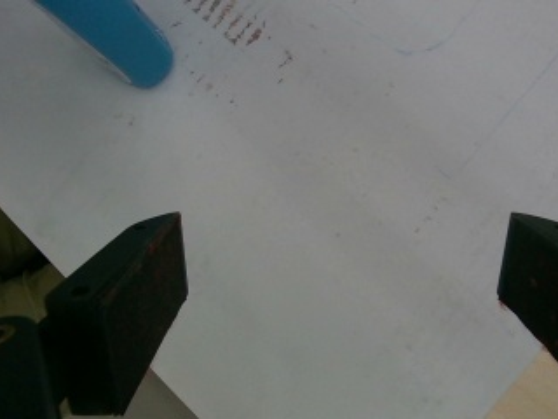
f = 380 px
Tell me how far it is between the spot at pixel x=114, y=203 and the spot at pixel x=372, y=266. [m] Just about 0.210 metres.
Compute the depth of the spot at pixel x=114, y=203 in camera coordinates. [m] Roughly 0.314 metres.
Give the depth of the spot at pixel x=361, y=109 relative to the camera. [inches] Looks like 11.6 inches.
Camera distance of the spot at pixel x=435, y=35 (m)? Roughly 0.292 metres.
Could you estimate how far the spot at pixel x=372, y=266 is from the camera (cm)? 27.7 centimetres or so.
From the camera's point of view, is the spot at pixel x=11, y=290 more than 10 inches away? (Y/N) Y
